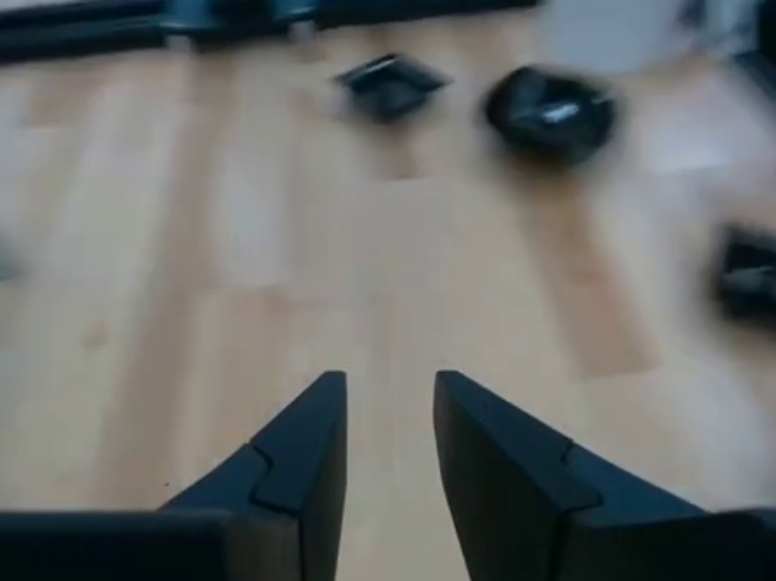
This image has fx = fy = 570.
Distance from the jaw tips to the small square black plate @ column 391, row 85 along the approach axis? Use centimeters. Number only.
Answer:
34.8
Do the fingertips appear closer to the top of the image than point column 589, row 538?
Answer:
yes
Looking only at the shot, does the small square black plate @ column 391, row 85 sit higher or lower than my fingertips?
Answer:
higher
